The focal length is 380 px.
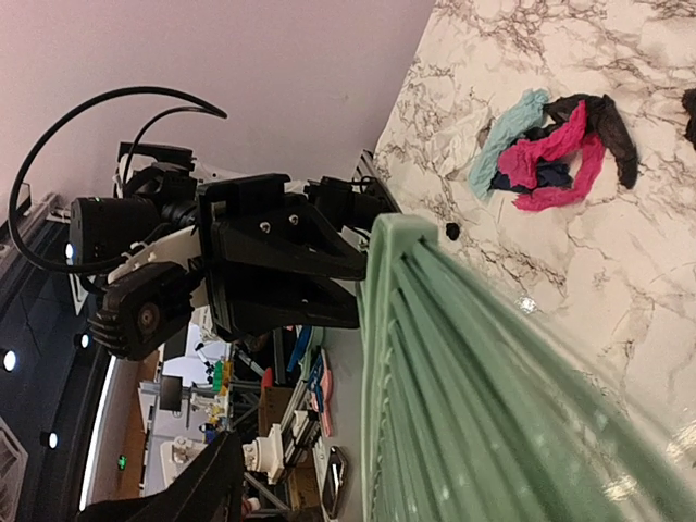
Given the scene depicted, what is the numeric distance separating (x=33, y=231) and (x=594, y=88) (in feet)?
3.24

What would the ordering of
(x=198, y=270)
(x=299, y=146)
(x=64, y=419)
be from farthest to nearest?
1. (x=64, y=419)
2. (x=299, y=146)
3. (x=198, y=270)

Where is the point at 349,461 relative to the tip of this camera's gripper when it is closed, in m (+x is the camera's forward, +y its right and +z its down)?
(0.516, 0.018, 0.313)

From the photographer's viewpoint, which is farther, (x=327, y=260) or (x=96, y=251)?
(x=96, y=251)

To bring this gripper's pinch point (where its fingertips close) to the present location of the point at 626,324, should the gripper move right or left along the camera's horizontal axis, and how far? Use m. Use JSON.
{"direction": "right", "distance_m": 0.210}

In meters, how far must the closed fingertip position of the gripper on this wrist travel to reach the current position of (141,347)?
0.12

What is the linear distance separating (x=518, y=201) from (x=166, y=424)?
3712 mm

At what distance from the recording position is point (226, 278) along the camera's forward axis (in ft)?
0.67

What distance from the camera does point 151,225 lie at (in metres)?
0.24

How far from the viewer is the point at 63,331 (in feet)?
12.93

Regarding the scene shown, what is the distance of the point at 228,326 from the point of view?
0.21 meters

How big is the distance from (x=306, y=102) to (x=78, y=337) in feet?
16.19

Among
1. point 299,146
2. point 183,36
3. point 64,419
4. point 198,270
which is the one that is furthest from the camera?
point 64,419

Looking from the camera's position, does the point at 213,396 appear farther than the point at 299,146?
Yes

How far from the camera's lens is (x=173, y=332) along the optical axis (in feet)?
0.59

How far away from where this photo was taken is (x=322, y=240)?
20.9 cm

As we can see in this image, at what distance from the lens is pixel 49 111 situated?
60.4 centimetres

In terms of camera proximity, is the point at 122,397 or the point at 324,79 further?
the point at 122,397

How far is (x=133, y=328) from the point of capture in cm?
15.2

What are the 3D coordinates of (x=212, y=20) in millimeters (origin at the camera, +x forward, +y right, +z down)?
(590, -242, -456)

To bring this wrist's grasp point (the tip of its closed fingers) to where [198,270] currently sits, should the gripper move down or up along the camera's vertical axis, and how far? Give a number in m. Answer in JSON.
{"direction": "up", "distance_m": 0.045}

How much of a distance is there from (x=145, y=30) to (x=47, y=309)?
4.70 meters

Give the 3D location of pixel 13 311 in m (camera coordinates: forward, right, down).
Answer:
(2.952, -3.501, 0.566)

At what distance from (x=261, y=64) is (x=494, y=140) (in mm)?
511

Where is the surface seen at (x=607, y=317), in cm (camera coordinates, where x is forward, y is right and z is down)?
(23.4, 20.5, 4.4)

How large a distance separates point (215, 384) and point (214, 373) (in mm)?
137

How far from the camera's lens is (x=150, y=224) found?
0.24 meters
